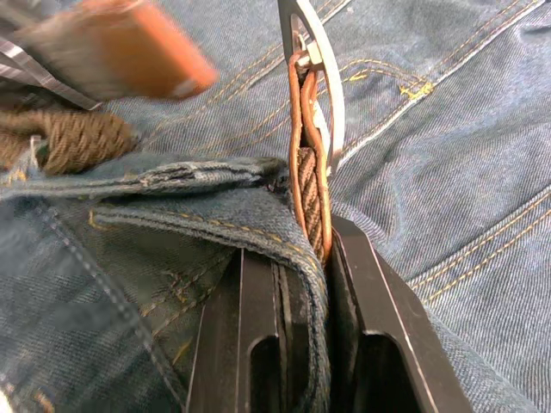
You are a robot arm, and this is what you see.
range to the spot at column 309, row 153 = 7.8 centimeters
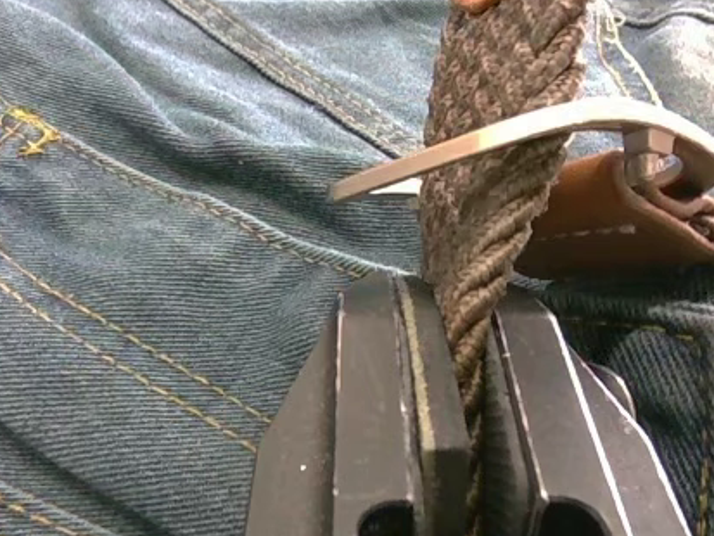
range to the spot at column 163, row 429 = 12.3 centimeters
